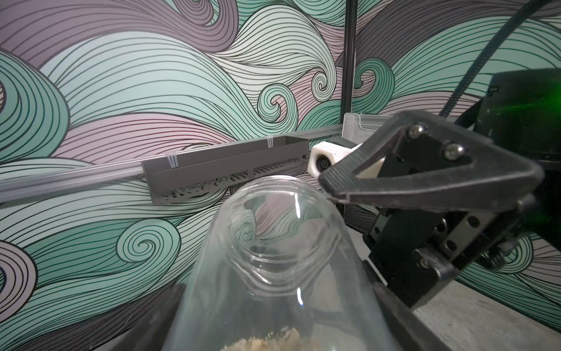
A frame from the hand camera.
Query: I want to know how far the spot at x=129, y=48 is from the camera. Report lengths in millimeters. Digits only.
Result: 402
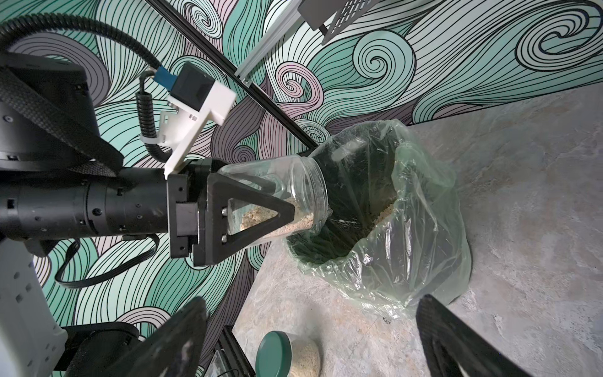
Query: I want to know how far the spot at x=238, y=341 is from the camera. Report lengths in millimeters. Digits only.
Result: 639
